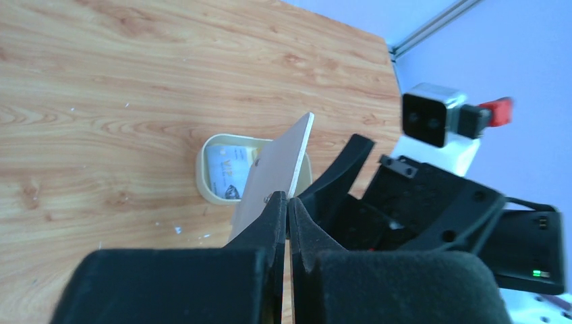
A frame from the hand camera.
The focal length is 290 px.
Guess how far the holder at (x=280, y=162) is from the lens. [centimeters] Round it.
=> Roughly 17 centimeters from the viewpoint.
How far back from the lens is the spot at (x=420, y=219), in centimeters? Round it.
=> I'd say 21 centimeters.
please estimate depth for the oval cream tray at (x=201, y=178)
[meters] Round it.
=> Close to 0.41 meters.
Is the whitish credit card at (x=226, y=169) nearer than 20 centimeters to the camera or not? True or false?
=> false
